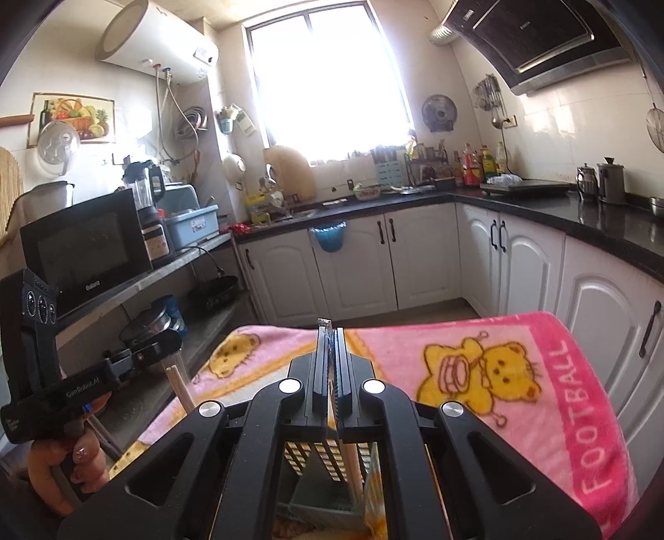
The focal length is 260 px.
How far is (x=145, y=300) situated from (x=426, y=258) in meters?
1.54

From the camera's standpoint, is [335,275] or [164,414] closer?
[164,414]

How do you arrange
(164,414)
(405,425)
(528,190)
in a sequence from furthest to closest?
(528,190) > (164,414) > (405,425)

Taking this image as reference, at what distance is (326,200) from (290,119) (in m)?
0.74

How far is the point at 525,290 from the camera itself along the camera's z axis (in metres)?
0.73

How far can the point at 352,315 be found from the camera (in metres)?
1.53

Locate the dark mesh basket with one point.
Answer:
[316, 457]

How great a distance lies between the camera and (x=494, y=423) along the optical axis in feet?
0.81

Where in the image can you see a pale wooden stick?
[353, 465]

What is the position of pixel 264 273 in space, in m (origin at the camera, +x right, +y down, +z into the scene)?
(-0.380, 0.000, 1.467)

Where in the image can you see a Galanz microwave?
[83, 249]

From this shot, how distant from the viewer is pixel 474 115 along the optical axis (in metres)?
1.46

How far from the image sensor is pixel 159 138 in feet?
3.82

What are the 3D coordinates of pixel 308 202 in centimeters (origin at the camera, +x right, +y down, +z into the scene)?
(-15.6, -52.3, 183.0)

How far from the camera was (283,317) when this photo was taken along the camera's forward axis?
1.57 meters

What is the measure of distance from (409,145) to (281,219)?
3.430ft

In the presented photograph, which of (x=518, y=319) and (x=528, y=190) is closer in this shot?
(x=518, y=319)

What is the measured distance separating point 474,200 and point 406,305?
0.75 m

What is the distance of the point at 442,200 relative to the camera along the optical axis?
1245mm

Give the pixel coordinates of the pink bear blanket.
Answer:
[581,416]

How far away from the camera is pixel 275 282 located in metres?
1.48
